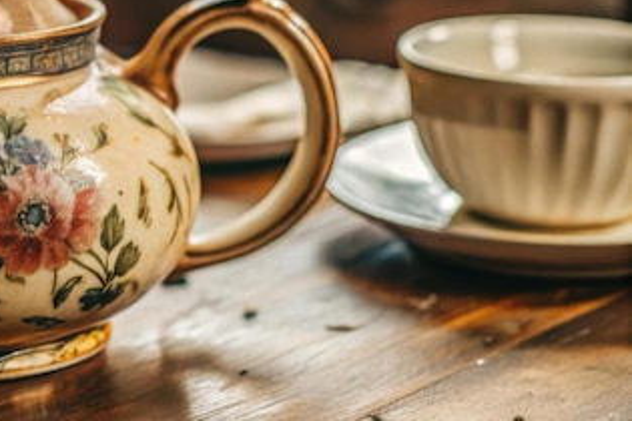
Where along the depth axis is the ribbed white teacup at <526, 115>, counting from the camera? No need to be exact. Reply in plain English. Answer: 93 cm, roughly.
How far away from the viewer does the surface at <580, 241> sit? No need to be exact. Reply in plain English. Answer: The depth is 92 cm.
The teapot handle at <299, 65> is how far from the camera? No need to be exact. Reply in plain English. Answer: It's 87 cm away.
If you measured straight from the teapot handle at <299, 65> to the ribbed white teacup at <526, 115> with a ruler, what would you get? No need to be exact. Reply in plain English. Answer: About 10 cm, straight-line.
